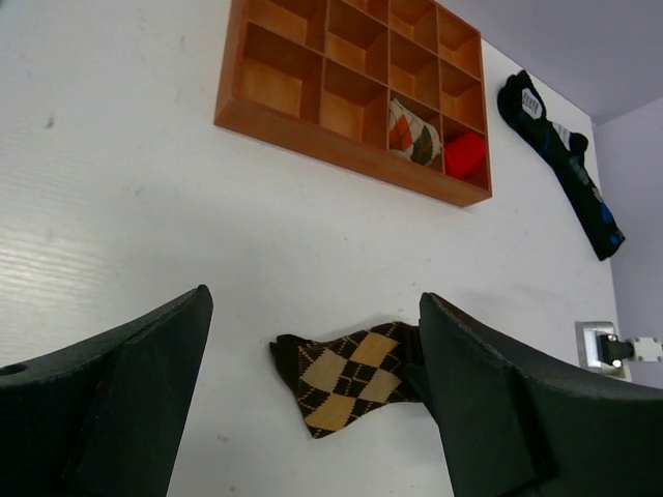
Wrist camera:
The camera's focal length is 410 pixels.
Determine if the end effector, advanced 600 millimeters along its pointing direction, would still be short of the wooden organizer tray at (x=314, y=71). no
